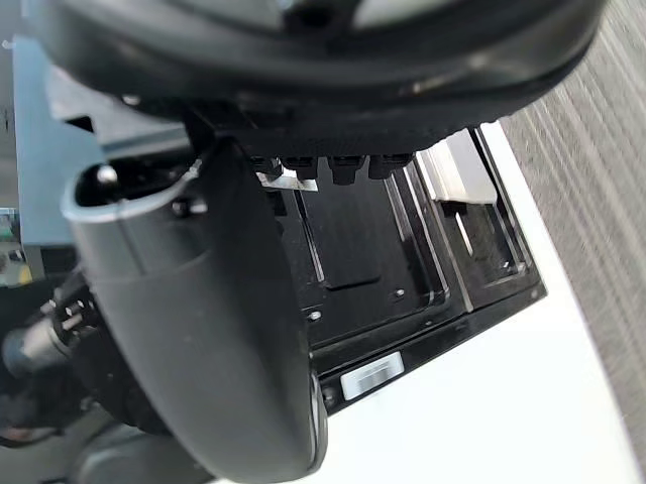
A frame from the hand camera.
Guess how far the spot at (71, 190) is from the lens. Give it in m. approx. 0.044 metres
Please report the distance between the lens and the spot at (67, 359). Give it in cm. approx. 11.9 centimetres
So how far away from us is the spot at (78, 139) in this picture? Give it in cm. approx. 14.0 centimetres
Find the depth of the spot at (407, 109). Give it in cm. approx. 5.1 centimetres
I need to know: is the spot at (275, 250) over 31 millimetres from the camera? yes
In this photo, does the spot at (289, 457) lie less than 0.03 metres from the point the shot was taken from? no
